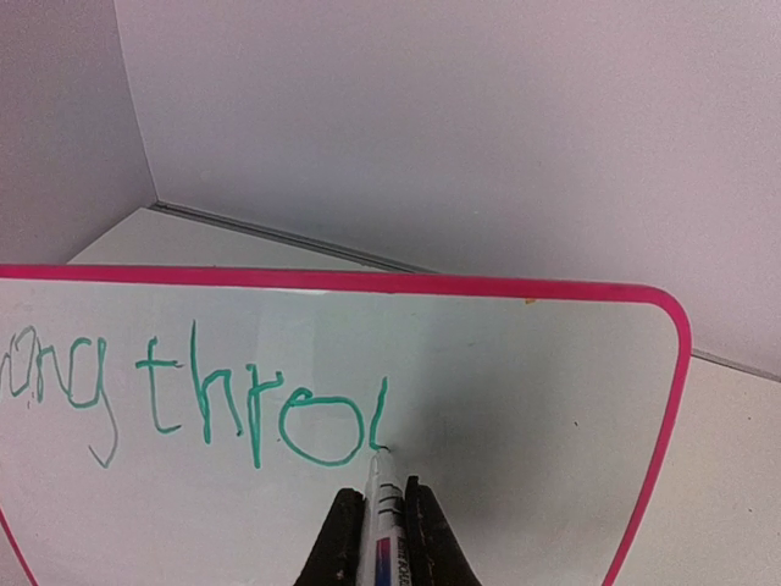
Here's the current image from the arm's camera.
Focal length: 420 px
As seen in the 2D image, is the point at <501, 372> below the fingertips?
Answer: no
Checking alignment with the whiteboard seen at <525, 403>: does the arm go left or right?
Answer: right
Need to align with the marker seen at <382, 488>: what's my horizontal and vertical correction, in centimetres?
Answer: left 0.2 cm, up 0.7 cm
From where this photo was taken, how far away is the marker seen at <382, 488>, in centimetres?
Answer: 9.0 cm
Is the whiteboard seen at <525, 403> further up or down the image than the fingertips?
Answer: up
